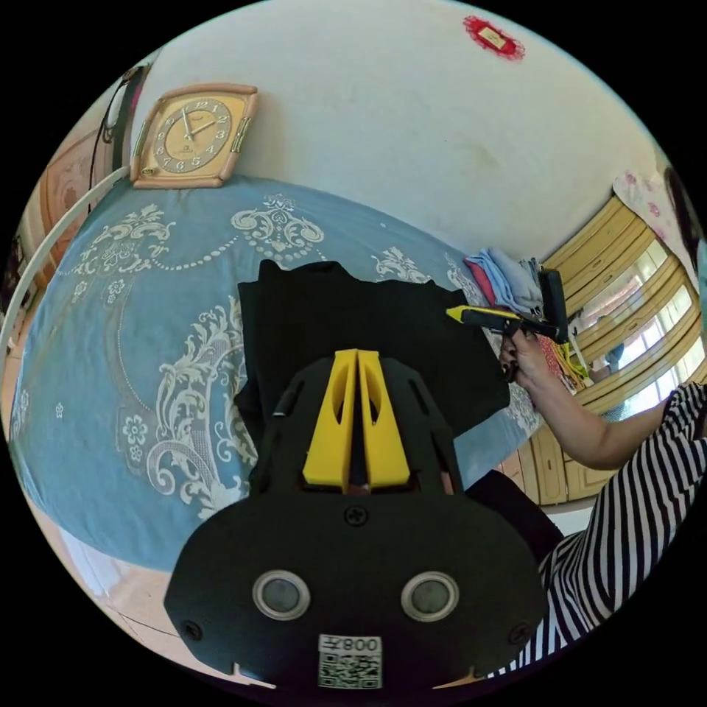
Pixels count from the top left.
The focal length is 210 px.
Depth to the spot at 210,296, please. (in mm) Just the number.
300
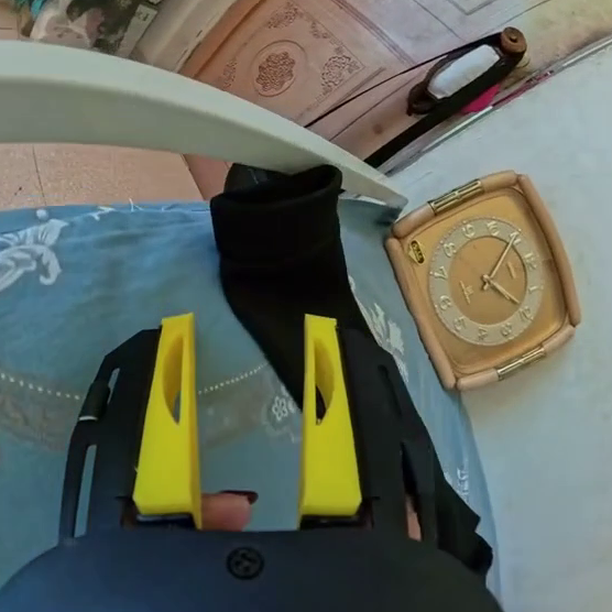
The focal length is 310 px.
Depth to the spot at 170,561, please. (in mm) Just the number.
39
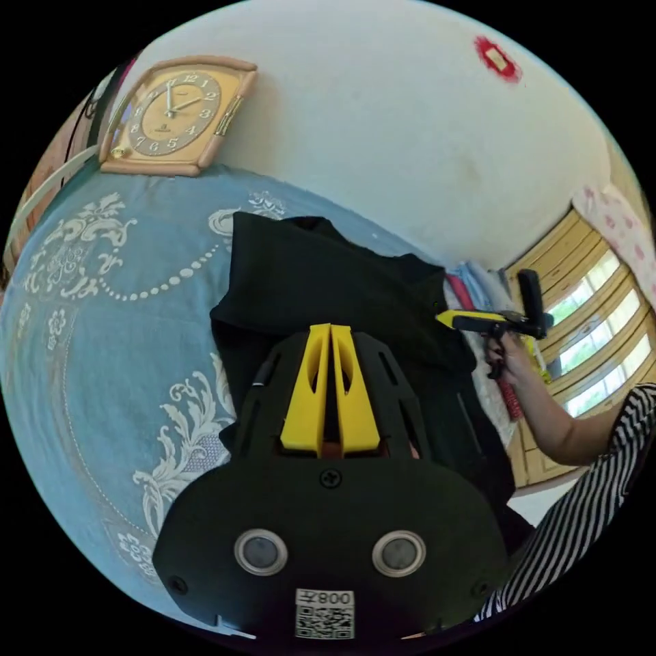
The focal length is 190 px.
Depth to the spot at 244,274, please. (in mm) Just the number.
224
